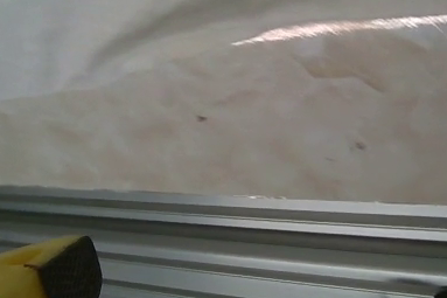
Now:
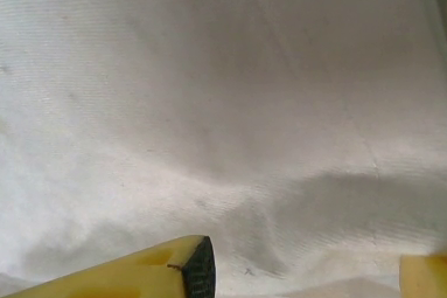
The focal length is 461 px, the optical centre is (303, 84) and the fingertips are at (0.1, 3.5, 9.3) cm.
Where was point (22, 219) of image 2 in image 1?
[114, 2]
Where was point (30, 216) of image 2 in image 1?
out of view
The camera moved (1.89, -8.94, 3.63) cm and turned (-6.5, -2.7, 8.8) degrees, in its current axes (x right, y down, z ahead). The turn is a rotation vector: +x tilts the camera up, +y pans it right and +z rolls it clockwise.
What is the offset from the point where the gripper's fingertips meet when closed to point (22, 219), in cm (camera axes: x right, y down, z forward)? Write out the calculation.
Match in image 1: (114, 2)
Lens distortion: small
Corrected for the turn = (114, 2) rotated by (6.5, 2.7, -8.8) degrees = (121, -22)
Shift in y = -22 - 219 = -241 px
Pixels from centre = -22 - 84 = -106 px
Depth = (focal length × move down - pixels from centre × move ahead) / shift = (461 × (-8.94) - (-106) × 3.63) / (-241) = (-4121.34 - (-384.78)) / (-241) = -3736.56 / (-241) = 15.5 cm
Right of the camera ≈ -9.6 cm
Down from the camera ≈ 4.6 cm
From the fingertips = (right, down, depth) - fingertips = (-9.6, 4.6, 15.5) - (0.1, 3.5, 9.3) = (-9.7, 1.1, 6.2) cm
Between the fingers? no
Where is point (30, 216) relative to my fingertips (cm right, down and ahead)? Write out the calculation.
Match in image 1: out of view, so can't triangulate
Estimated depth ≈ 15.1 cm
Right of the camera ≈ -9.1 cm
Down from the camera ≈ 4.4 cm
From the fingertips = (right, down, depth) - fingertips = (-9.1, 4.4, 15.1) - (0.1, 3.5, 9.3) = (-9.2, 0.9, 5.8) cm
Between the fingers? no
